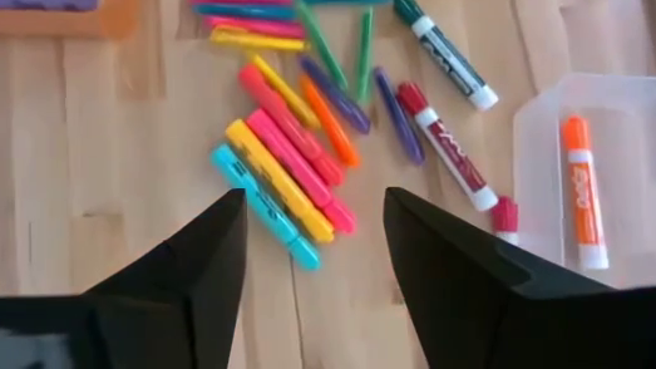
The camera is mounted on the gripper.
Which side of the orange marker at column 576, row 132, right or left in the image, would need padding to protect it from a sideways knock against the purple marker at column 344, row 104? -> left
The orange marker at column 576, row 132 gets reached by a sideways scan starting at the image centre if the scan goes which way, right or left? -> right
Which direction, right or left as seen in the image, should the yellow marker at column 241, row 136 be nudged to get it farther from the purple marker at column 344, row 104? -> left
